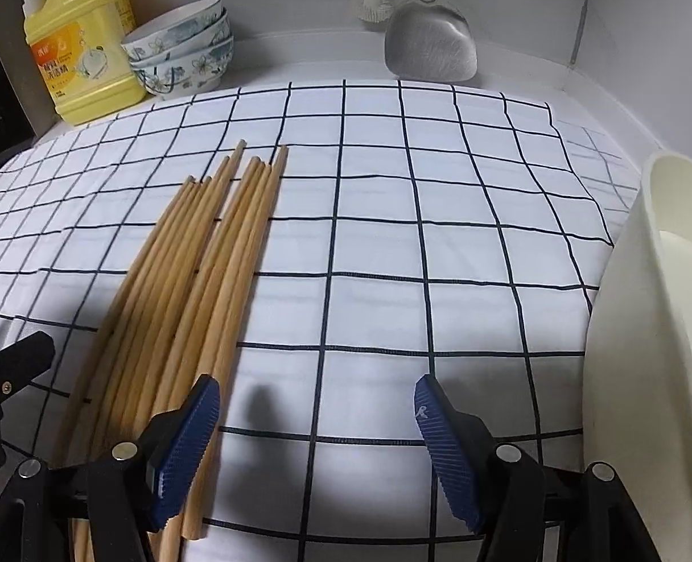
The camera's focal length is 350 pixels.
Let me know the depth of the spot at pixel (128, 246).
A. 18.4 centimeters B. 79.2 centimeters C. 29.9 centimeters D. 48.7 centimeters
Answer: A. 18.4 centimeters
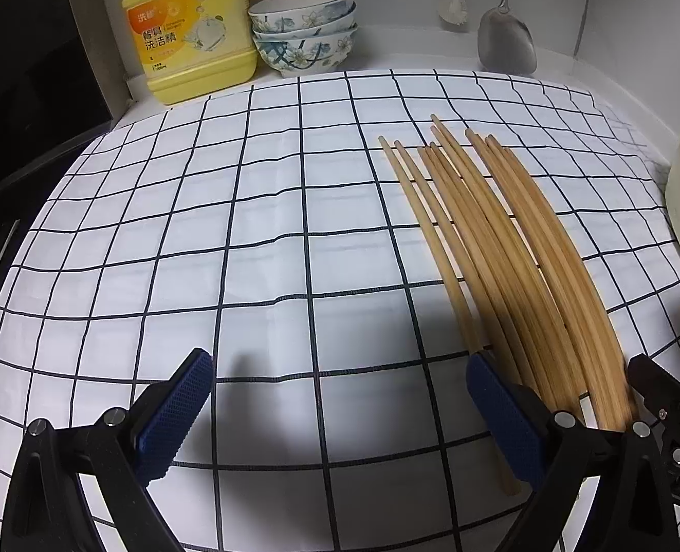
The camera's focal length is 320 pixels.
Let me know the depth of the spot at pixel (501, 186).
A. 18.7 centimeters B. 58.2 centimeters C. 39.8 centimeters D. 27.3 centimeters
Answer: A. 18.7 centimeters
